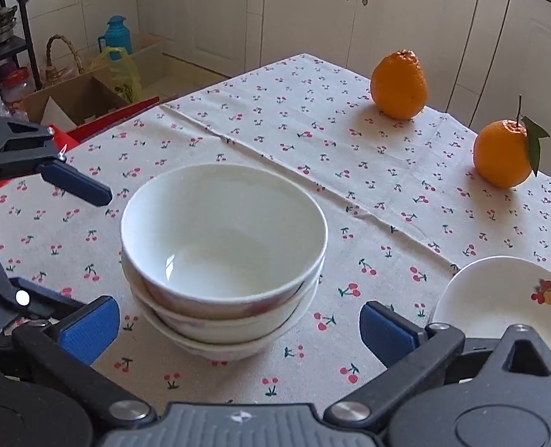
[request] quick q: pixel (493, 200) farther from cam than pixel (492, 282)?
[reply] yes
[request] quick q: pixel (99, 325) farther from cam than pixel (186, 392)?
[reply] no
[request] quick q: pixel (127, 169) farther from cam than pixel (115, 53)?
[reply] no
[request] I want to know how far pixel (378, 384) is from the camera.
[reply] approx. 2.7 in
